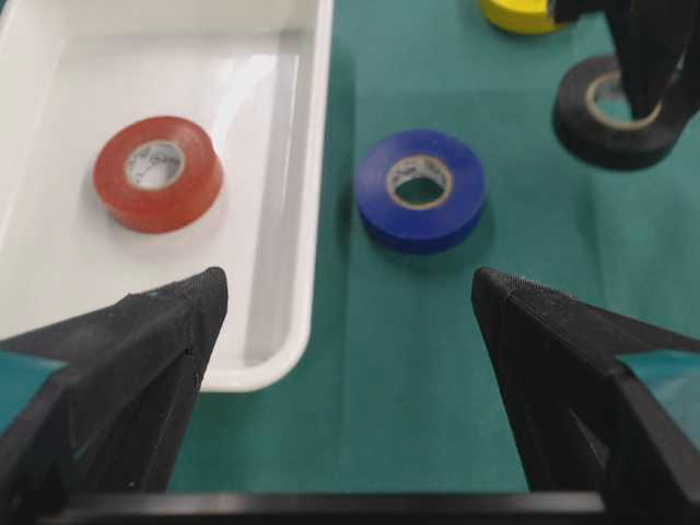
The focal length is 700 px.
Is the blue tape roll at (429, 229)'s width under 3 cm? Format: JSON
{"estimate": false}
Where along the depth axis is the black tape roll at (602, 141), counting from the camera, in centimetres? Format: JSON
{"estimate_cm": 32.4}
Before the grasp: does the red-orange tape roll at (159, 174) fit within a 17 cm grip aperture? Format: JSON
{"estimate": true}
